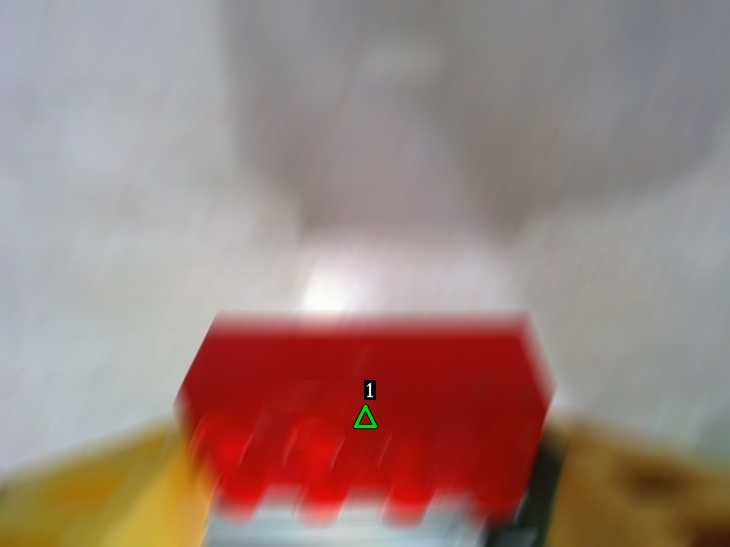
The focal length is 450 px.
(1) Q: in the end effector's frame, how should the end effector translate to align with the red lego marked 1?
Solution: Left by 0 mm and up by 18 mm.
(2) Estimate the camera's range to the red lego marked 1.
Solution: 75 mm.
